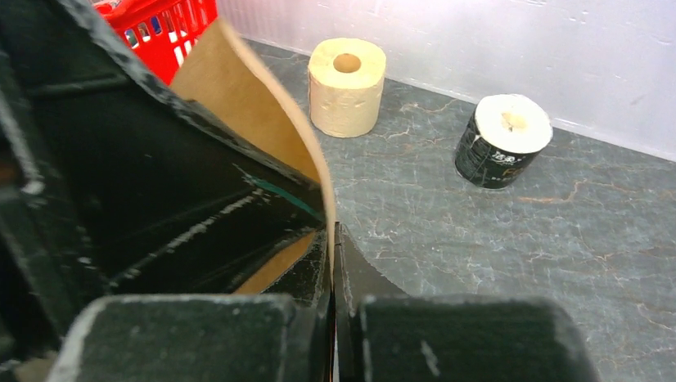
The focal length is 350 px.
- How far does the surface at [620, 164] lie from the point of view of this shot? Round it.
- Approximately 0.57 meters.
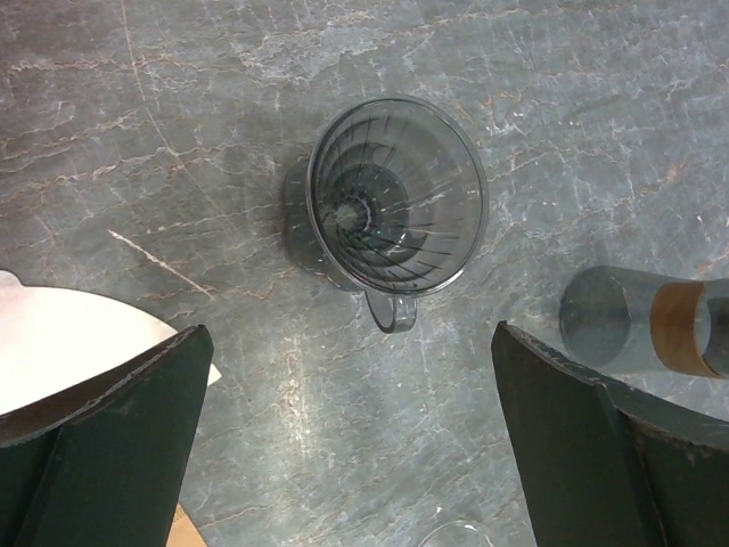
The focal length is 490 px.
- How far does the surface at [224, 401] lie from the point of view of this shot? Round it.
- Approximately 0.29 meters.
